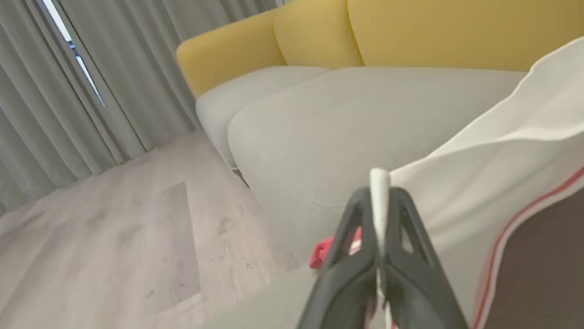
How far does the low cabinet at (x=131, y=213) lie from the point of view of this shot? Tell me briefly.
I can't tell, because I don't see any low cabinet.
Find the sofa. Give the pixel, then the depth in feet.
(x=346, y=122), 2.7 ft
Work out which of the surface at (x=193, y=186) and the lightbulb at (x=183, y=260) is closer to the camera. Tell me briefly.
This photo doesn't show any lightbulb.
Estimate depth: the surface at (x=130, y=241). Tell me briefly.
About 5.9 ft.
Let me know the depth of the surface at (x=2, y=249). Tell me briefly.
Roughly 8.2 ft.
